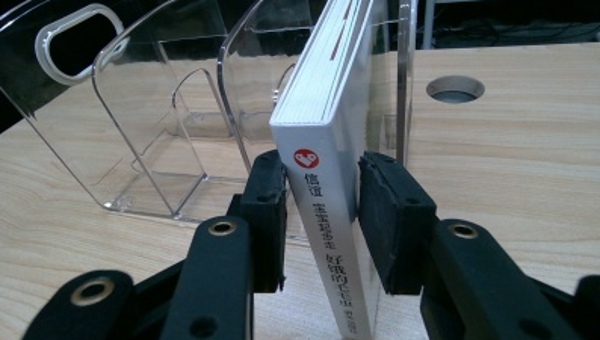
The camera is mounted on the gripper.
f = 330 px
the white book @ x=333, y=174 depth (millimeters): 88
the table @ x=522, y=138 camera distance (millimeters): 245
d(the white book @ x=333, y=174, the table @ x=522, y=138) (millimeters): 224
